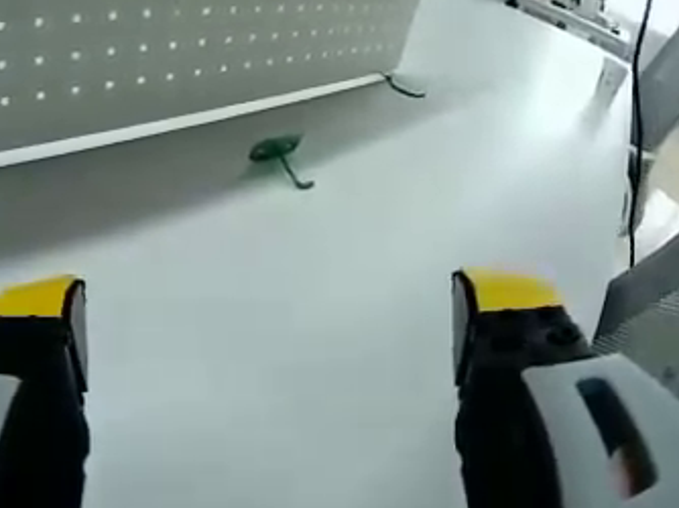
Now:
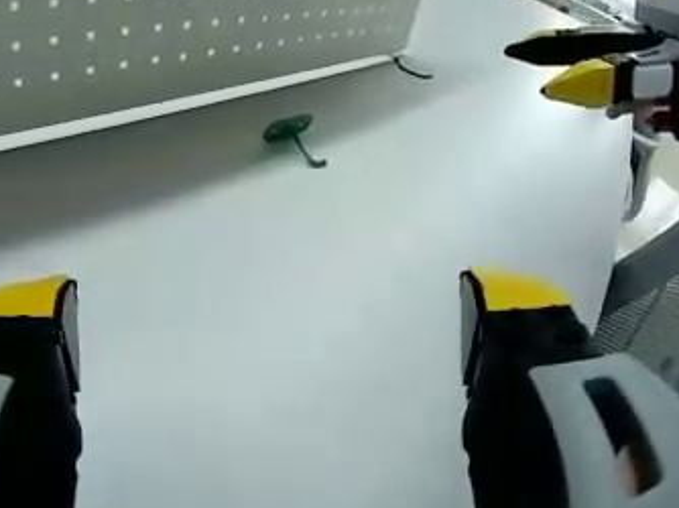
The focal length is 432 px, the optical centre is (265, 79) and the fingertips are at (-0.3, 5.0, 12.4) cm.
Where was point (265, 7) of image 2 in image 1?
[252, 26]
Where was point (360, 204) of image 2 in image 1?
[352, 221]
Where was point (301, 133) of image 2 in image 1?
[288, 153]
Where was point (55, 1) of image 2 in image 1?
[40, 20]
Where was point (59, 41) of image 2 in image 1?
[44, 61]
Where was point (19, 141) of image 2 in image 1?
[2, 160]
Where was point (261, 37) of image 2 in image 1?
[248, 57]
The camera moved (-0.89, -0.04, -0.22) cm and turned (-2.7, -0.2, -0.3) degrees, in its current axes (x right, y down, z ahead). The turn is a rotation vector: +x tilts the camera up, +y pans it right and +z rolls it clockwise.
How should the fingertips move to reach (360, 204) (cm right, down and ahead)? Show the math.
Same point in image 1: (352, 221)
Lens distortion: small
Without the rotation = (352, 221) rotated by (2.7, 0.2, 0.3) degrees = (352, 199)
Disparity in x = 352 - 360 = -8 px, too small to triangulate
Depth ≈ 28.9 cm
Right of the camera ≈ 6.7 cm
Down from the camera ≈ 8.7 cm
From the fingertips = (right, down, depth) - fingertips = (6.7, 8.7, 28.9) - (-0.3, 5.0, 12.4) = (7.0, 3.7, 16.5) cm
Between the fingers? no
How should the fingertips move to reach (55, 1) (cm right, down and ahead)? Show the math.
Same point in image 1: (40, 20)
Lens distortion: too large to triangulate
Depth ≈ 24.2 cm
Right of the camera ≈ -13.0 cm
Down from the camera ≈ -4.9 cm
From the fingertips = (right, down, depth) - fingertips = (-13.0, -4.9, 24.2) - (-0.3, 5.0, 12.4) = (-12.7, -9.9, 11.8) cm
Between the fingers? no
